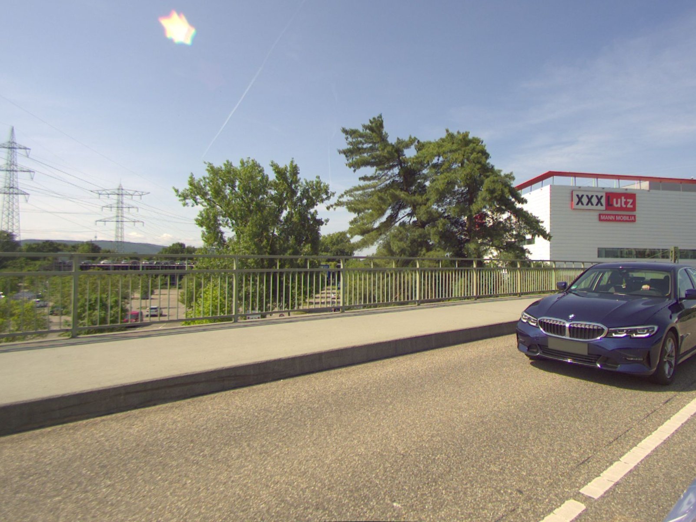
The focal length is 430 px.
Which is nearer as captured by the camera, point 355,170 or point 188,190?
point 355,170

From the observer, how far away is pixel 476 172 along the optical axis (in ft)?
66.1

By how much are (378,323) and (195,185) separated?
41.3m

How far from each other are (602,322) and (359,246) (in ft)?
60.4

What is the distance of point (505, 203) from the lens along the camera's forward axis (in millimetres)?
21137

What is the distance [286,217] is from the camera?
47.0 m

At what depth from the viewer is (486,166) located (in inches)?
820

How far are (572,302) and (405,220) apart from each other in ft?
59.5

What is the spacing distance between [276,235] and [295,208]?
363 centimetres

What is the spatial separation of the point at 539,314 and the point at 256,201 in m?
43.3

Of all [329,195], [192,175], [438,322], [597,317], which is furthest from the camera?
[329,195]

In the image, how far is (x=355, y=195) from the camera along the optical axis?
25628 millimetres

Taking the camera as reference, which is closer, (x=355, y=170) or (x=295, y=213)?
(x=355, y=170)

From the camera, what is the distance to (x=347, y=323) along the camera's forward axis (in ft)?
25.7

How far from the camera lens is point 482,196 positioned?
64.0ft

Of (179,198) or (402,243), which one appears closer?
(402,243)

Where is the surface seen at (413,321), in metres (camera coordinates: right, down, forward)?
(1.24, 1.11, 8.13)

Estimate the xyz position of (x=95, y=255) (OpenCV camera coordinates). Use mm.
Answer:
(-3844, -85, 6781)

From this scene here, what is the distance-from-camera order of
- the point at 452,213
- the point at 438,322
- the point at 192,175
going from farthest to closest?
the point at 192,175
the point at 452,213
the point at 438,322

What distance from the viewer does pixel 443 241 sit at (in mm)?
21570

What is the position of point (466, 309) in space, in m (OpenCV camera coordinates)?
(2.79, 1.10, 10.10)

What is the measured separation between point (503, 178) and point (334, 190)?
30.9 meters

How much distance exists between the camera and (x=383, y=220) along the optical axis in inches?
1057
